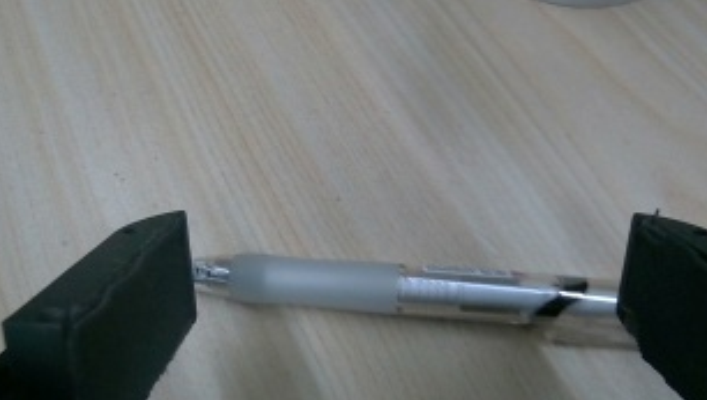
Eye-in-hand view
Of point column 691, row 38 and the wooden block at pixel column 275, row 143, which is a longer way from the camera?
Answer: Not visible
The pen at pixel column 393, row 297: less than 27 centimetres from camera?
Answer: Yes
